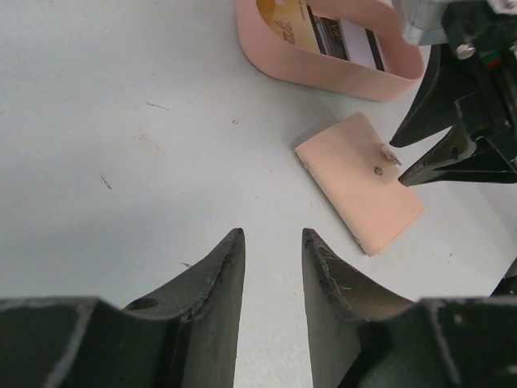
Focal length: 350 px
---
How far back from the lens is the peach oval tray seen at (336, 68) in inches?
11.4 inches
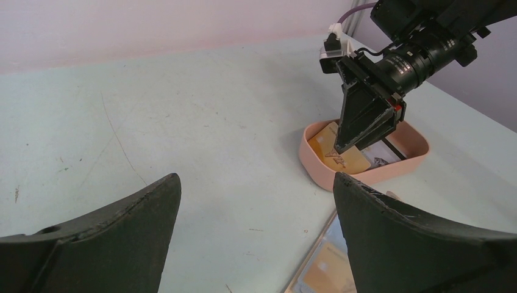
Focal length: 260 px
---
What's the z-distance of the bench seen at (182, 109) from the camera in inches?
16.5 inches
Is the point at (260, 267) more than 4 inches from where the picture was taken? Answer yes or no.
yes
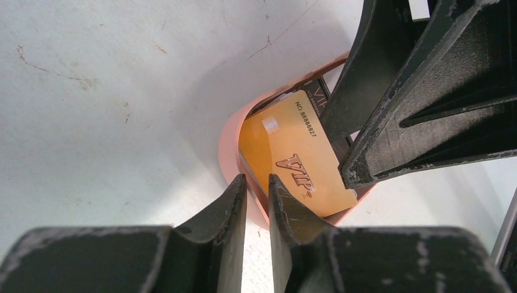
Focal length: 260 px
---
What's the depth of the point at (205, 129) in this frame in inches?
7.3 inches
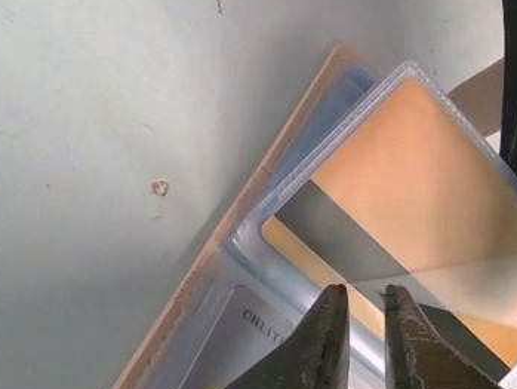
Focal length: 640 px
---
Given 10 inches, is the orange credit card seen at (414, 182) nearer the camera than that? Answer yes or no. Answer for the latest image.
yes
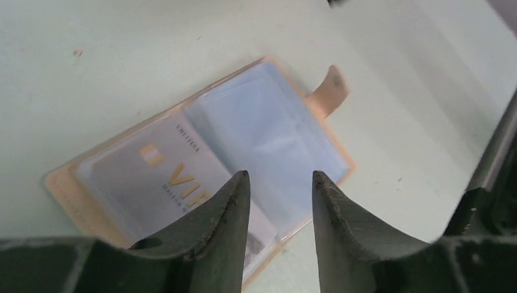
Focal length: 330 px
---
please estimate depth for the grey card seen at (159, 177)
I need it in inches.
6.9 inches
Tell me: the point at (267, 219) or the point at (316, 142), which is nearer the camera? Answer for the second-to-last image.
the point at (267, 219)
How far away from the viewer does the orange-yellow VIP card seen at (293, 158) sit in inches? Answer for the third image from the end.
6.9 inches
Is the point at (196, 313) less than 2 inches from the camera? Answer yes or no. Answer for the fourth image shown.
no
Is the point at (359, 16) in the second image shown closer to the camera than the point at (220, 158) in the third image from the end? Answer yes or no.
no
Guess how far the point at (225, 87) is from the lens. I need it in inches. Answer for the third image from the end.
7.6 inches
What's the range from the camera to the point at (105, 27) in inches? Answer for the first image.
9.9 inches
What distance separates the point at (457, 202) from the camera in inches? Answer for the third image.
12.8 inches
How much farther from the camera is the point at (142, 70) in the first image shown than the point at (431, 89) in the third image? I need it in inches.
5.9 inches
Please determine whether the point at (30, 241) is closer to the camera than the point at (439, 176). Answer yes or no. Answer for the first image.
yes
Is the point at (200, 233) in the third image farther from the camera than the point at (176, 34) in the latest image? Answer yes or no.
no
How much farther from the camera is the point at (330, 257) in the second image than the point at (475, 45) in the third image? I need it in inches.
7.1 inches
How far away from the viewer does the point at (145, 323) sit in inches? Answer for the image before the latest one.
5.8 inches
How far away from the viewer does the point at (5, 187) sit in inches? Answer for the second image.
11.2 inches
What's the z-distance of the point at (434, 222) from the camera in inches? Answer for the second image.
3.0 inches
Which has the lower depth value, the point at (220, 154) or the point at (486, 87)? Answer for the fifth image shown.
the point at (220, 154)
